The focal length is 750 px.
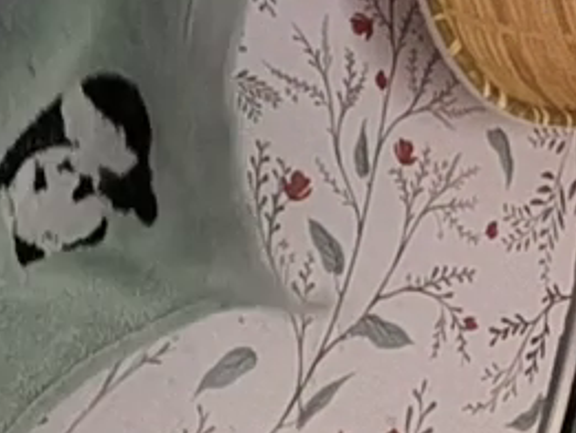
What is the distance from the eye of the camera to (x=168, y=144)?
253 mm

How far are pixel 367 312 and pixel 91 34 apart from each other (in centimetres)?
14.8

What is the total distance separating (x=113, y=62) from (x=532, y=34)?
220 mm

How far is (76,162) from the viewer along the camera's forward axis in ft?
0.761

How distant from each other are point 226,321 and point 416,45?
0.153 m

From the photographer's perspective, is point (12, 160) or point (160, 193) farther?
point (160, 193)

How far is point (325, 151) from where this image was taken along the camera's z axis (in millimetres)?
296

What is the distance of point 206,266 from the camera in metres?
0.263

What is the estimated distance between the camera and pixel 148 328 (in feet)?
0.816

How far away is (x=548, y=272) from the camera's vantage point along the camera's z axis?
34.7cm

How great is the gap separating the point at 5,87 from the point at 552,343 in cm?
26.6

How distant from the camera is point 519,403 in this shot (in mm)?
325

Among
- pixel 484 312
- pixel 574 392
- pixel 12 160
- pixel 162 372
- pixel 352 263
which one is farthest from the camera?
pixel 574 392

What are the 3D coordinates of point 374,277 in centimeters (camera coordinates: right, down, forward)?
(3.4, 2.4, 29.7)

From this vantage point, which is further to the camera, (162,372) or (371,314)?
(371,314)

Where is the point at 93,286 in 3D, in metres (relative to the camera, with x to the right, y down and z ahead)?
(-0.063, 0.023, 0.240)

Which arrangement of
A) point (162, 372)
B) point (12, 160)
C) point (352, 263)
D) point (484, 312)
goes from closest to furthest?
point (12, 160), point (162, 372), point (352, 263), point (484, 312)

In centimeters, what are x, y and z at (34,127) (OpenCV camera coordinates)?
(-7.8, -2.7, 22.0)

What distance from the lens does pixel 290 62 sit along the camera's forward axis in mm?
295

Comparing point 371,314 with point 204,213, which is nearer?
point 204,213

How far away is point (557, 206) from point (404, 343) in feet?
0.382

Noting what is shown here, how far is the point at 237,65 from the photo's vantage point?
0.283 metres
